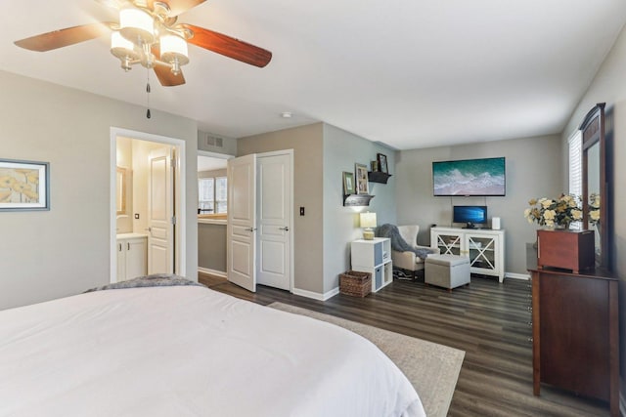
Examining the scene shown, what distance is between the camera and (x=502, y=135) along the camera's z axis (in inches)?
185

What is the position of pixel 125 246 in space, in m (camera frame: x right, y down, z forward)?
(-2.44, 0.50, 3.85)

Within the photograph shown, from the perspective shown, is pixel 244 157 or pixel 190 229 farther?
pixel 244 157

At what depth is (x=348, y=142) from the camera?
4465 mm

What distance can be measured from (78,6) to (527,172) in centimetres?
584

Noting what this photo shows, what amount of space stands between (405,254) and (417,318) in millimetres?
1686

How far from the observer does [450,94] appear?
2.91m

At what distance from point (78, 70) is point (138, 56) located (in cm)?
138

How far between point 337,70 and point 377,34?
546 millimetres

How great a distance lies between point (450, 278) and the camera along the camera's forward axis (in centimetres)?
420

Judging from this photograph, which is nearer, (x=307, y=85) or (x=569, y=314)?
(x=569, y=314)

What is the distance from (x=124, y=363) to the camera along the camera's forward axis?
103cm

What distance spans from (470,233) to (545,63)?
3206 mm

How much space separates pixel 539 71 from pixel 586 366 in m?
2.20

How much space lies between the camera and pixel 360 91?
9.25 ft

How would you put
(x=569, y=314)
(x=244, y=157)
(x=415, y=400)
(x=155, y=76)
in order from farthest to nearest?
(x=244, y=157) → (x=155, y=76) → (x=569, y=314) → (x=415, y=400)

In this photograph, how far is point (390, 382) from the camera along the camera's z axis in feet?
3.74

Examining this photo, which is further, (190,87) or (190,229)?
(190,229)

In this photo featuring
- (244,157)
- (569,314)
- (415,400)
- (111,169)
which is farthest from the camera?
(244,157)

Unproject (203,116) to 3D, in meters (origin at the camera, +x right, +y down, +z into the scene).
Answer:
(-1.33, -1.12, 3.61)

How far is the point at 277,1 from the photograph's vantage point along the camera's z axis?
1573 mm

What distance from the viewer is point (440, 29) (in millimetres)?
1827

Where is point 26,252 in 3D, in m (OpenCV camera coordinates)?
(-2.40, 0.37, 2.48)
